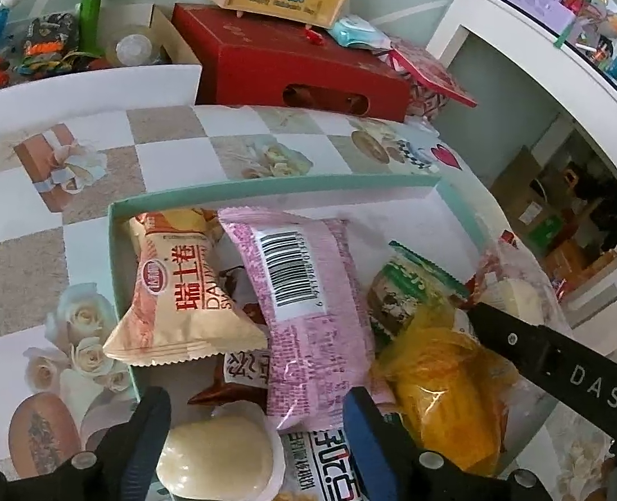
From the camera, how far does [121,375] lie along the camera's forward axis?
0.472ft

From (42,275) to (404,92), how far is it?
552mm

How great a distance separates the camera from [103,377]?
139mm

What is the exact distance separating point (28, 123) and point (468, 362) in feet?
1.195

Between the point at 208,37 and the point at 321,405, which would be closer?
the point at 321,405

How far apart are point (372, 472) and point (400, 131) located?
425 millimetres

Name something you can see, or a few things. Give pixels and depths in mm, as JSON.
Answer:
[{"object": "pale yellow jelly cup", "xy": [217, 460], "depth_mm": 102}]

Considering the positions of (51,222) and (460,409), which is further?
(51,222)

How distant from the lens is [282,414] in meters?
0.122

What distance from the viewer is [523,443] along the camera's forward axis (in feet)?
0.598

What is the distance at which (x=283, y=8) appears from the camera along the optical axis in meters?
0.459

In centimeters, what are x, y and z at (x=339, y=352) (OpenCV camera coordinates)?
(1.3, 3.8, 12.9)

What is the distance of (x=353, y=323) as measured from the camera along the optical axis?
0.447ft

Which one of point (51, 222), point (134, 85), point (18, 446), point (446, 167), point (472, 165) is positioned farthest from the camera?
point (472, 165)

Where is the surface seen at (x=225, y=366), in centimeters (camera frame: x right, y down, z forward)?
(-3.6, 5.1, 14.4)

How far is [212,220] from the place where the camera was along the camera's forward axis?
0.601ft

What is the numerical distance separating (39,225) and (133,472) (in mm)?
183

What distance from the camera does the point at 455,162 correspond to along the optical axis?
1.479ft
